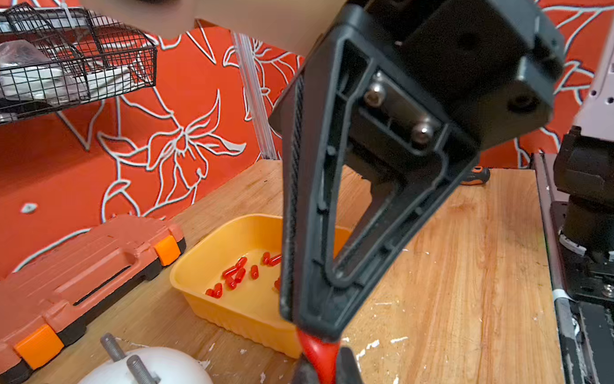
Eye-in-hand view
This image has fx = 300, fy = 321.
Question: Which is closest to the camera between the spot at pixel 589,200 and the spot at pixel 152,360?
Answer: The spot at pixel 152,360.

Question: Is distance camera to the spot at pixel 314,27 smaller than 0.06 m? Yes or no?
Answer: No.

Question: Taking 0.3 m as the threshold, is the spot at pixel 200,230 beyond it from the camera? Yes or no?
Answer: Yes.

Question: Find the distance between the spot at pixel 488,21 and the camera. Report lengths in m. A rough figure will do.
Answer: About 0.08 m.

Question: how much further is the spot at pixel 121,185 than the spot at pixel 304,182 from the cam
Report lengths in m. A rough figure will do.
Answer: About 0.56 m.

Question: What distance is there between the spot at pixel 589,200 and the spot at pixel 200,230, in m? A rough figure will do.
Answer: About 0.62 m.

Question: How far do you reckon the spot at pixel 314,27 is from the spot at pixel 488,21, in m? A rough figure will do.
Answer: About 0.06 m.

